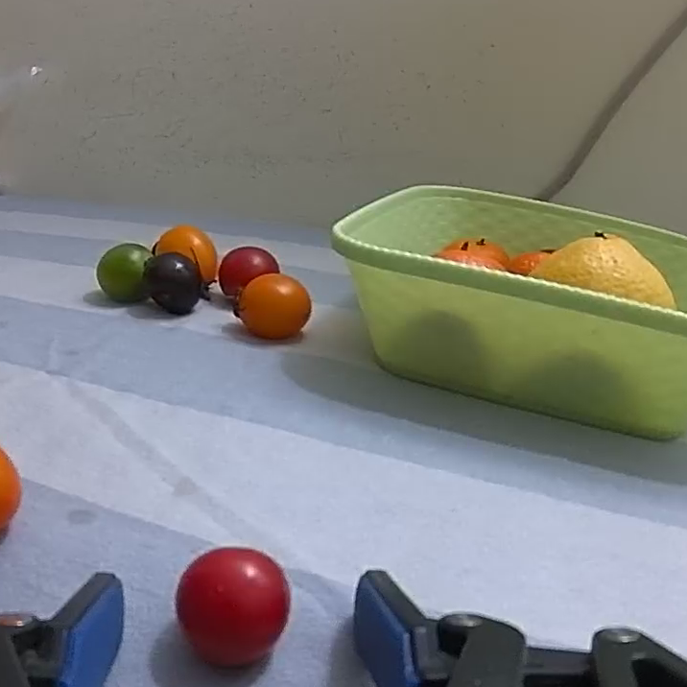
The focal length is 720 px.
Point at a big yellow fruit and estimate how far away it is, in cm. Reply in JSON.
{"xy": [606, 265], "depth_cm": 22.9}
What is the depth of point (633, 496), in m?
0.204
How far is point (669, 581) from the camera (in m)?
0.169
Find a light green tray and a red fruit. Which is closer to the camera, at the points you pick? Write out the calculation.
Light green tray: at (532, 343), depth ≈ 23.3 cm
Red fruit: at (233, 594), depth ≈ 14.3 cm
Depths: 14.3 < 23.3
Closer: red fruit
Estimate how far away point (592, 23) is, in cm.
38.1
